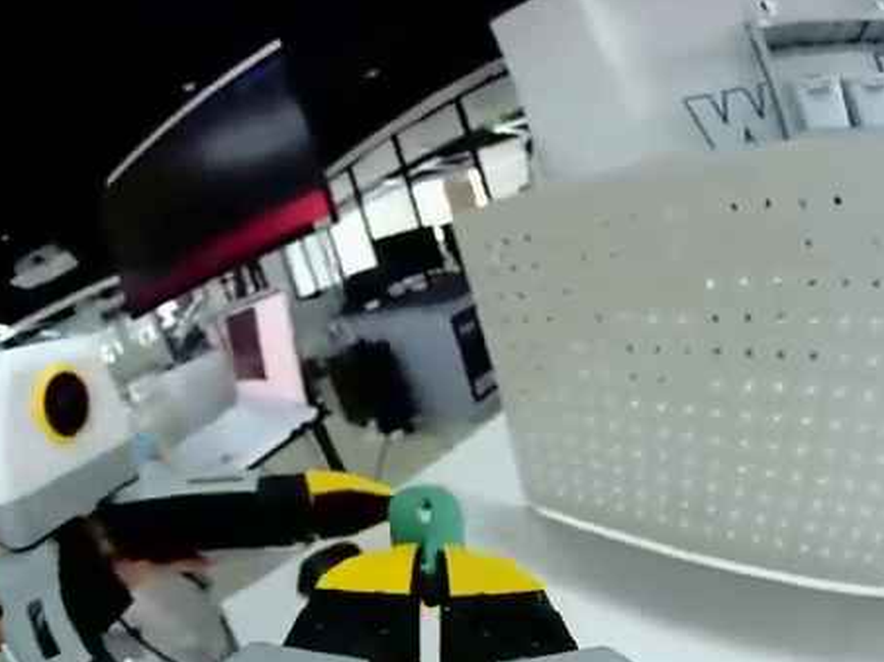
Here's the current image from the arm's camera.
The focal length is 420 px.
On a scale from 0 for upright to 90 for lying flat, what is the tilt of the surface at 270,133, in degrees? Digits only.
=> 0
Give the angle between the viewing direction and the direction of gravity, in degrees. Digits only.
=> 78
